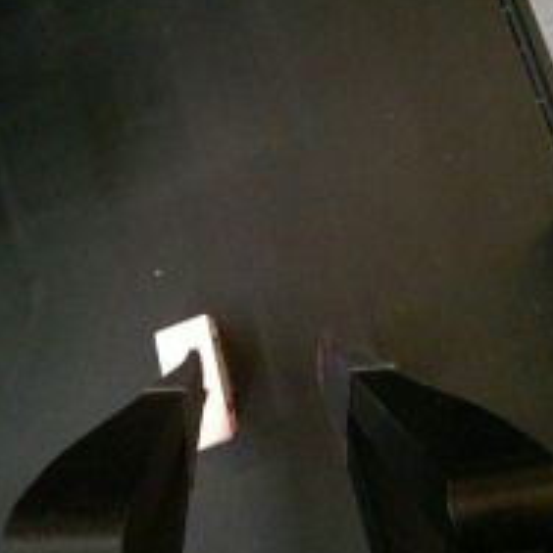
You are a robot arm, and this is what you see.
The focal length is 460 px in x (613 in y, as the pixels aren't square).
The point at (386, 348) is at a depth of 20.3 cm.
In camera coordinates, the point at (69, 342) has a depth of 20.3 cm.
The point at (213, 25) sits 21.5 cm from the camera.
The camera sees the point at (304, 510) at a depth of 19.8 cm.
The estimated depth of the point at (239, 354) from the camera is 20.3 cm.
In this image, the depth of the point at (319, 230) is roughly 20.8 cm.
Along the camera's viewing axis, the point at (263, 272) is 20.6 cm out.
